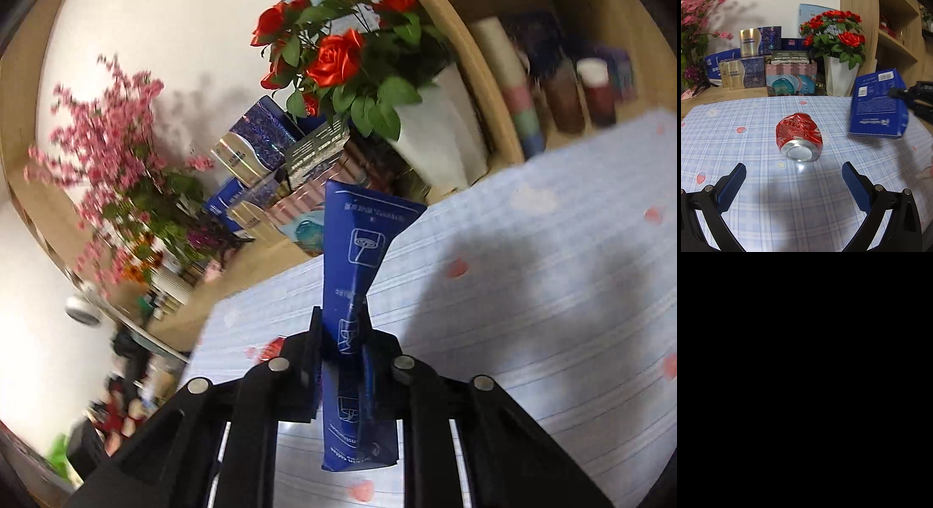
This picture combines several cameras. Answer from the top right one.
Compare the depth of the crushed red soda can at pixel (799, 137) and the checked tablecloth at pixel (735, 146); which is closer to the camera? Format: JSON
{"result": "crushed red soda can"}
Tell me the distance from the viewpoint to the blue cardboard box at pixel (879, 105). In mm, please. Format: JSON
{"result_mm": 191}
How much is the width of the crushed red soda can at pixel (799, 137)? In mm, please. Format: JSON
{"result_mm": 82}
